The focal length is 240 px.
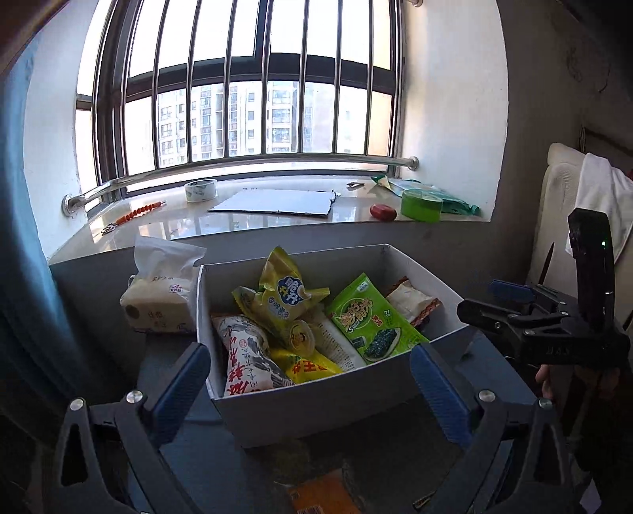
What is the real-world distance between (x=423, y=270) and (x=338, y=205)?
1.020 ft

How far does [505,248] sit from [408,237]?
0.50 m

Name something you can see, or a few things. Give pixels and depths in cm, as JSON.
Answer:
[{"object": "tissue pack", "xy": [160, 293], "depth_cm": 31.4}, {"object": "tape roll", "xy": [201, 190], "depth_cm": 58.8}, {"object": "green seaweed pack", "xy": [372, 318], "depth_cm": 29.5}, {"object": "white-and-red printed bag", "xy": [247, 362], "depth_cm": 21.9}, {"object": "yellow chip bag", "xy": [283, 295], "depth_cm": 30.3}, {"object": "beige wafer pack", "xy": [414, 299], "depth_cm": 30.9}]

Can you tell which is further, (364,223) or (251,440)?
(364,223)

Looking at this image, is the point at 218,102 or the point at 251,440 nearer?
the point at 251,440

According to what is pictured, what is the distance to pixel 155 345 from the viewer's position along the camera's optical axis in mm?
322

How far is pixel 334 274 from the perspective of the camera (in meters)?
0.37

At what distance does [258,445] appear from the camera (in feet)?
0.68

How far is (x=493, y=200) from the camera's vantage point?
557mm

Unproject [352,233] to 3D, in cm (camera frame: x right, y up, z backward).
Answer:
(8.2, 8.1, -47.8)

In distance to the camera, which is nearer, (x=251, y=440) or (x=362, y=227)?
(x=251, y=440)

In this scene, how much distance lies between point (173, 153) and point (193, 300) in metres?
0.63

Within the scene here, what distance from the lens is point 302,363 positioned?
25.5 cm

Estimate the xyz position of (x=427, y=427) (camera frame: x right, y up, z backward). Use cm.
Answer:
(14.1, -18.8, -23.0)

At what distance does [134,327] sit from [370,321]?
374mm

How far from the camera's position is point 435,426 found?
229mm

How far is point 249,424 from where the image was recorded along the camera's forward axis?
0.17 metres

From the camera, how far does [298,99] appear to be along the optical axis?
0.67 metres
